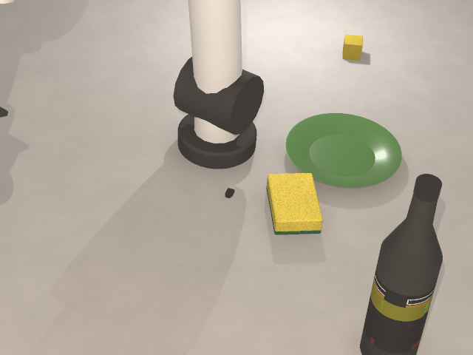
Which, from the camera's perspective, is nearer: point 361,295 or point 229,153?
point 361,295

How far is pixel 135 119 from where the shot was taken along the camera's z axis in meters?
1.612

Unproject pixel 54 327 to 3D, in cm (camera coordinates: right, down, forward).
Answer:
(-24.7, 20.3, 125.8)

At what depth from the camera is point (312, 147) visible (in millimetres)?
1571

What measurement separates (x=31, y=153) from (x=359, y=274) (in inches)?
22.64

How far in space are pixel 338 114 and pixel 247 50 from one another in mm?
268

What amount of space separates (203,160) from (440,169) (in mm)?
397

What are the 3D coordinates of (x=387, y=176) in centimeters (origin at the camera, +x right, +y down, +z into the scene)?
(24.4, -0.2, 150.1)

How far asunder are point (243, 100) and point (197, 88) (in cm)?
7.4

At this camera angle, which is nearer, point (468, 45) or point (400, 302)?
point (400, 302)

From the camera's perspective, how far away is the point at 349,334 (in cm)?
127.3

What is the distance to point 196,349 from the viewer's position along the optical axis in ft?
4.071

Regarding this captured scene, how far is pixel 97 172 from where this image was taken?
4.925 ft

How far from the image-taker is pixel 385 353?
120.7 centimetres

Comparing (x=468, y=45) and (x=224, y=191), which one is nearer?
(x=224, y=191)

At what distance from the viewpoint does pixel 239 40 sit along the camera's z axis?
1.401 meters

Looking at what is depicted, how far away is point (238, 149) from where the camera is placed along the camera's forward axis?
150.8 cm

